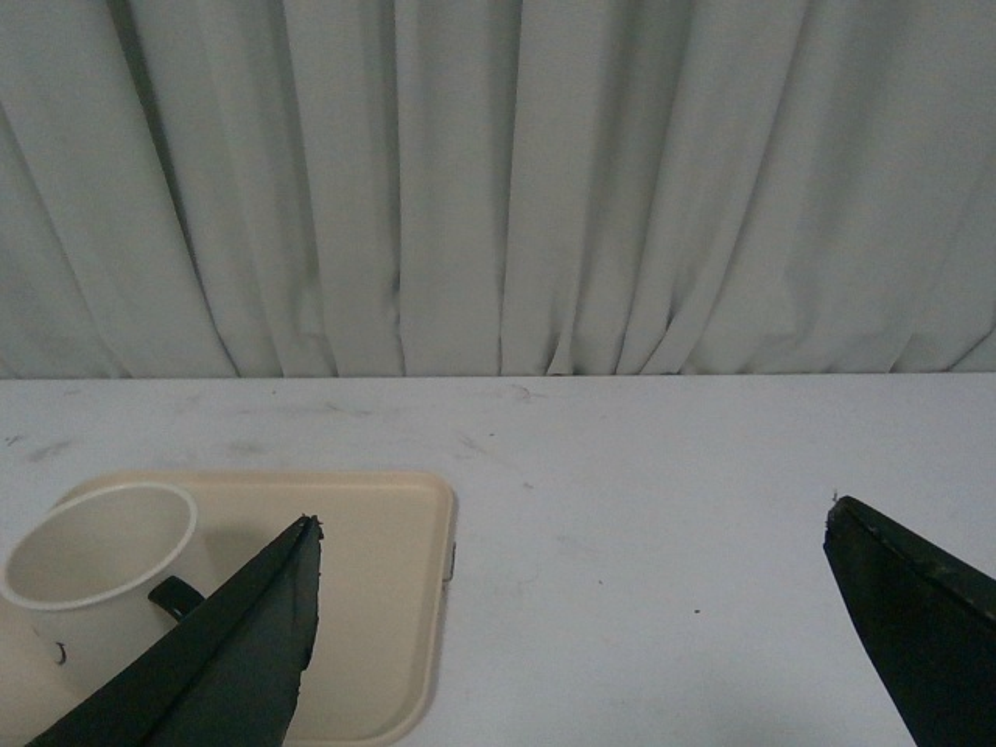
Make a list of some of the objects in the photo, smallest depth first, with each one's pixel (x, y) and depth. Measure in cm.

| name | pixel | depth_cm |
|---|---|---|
| white mug | [162, 599] | 29.6 |
| beige plastic tray | [386, 547] | 44.5 |
| gray curtain | [189, 187] | 50.8 |

